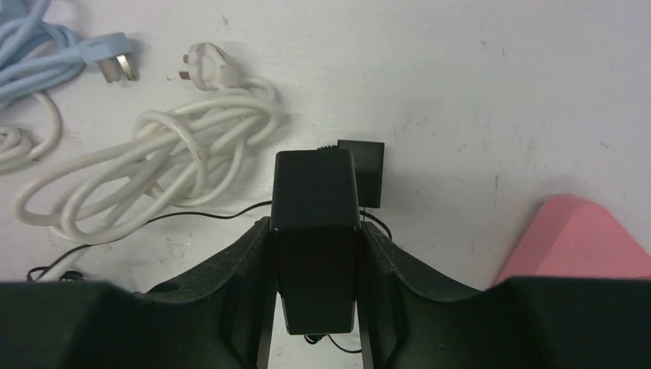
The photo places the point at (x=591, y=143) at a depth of 10.0 inches.
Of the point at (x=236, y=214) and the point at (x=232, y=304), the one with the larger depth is the point at (x=236, y=214).
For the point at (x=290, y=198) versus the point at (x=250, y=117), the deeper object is the point at (x=250, y=117).
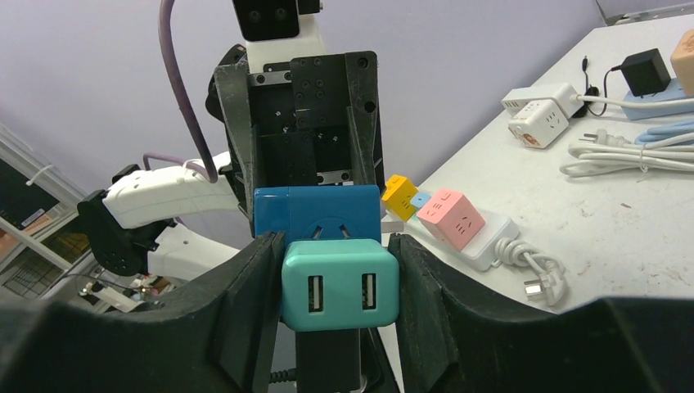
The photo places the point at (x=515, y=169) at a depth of 23.3 inches.
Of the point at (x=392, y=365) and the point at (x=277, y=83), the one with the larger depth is the point at (x=392, y=365).
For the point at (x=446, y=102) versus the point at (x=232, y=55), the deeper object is the point at (x=446, y=102).
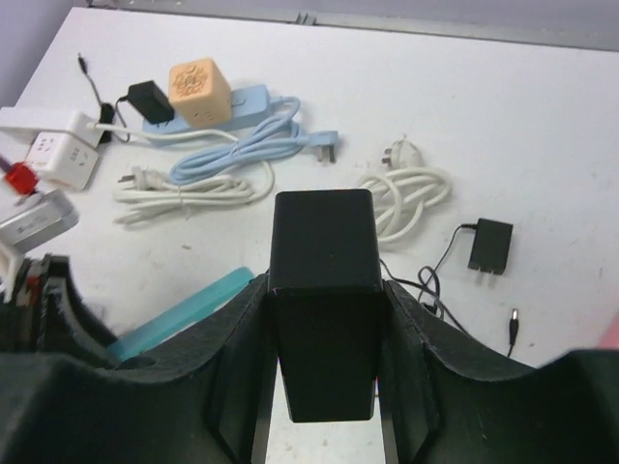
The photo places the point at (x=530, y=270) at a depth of 16.3 inches.
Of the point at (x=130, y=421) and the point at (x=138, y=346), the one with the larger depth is the point at (x=138, y=346).
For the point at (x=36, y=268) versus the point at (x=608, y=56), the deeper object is the point at (x=608, y=56).
